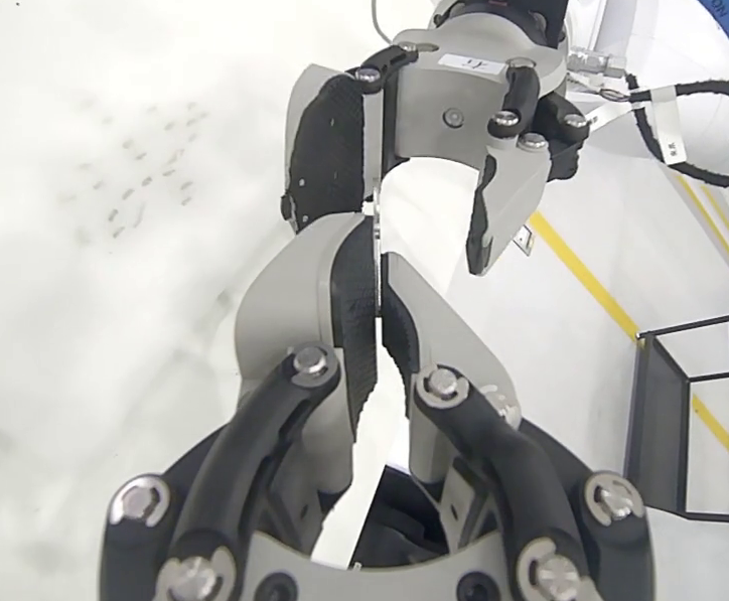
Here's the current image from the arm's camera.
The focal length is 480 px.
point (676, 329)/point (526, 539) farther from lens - Point (676, 329)
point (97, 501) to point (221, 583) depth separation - 0.18 meters
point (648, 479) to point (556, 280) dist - 0.84 meters
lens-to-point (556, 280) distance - 1.84 meters
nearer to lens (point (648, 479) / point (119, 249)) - Point (119, 249)
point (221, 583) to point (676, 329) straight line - 2.50 meters
